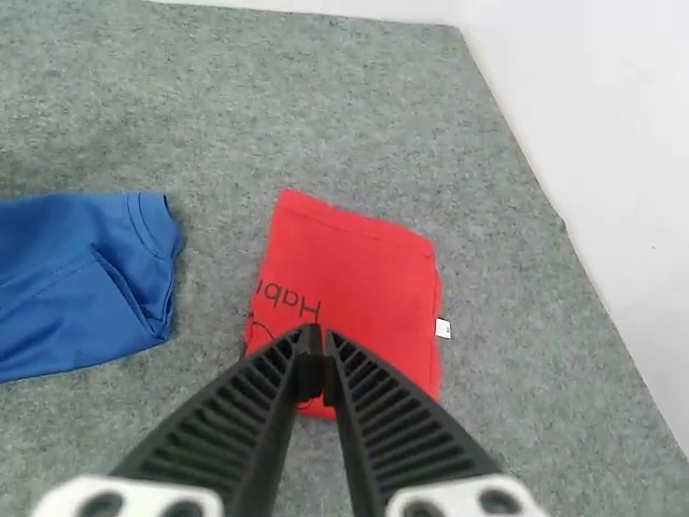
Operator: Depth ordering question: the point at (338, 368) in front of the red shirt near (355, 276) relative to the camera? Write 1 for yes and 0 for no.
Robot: 1
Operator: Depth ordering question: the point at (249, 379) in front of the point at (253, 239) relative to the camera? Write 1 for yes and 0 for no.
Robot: 1
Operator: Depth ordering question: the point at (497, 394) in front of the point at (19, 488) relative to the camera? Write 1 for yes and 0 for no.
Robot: 0
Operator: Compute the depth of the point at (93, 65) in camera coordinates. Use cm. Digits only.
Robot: 41.4
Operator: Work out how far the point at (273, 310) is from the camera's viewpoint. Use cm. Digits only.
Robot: 36.1
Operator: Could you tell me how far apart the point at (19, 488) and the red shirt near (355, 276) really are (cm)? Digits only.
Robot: 25.3
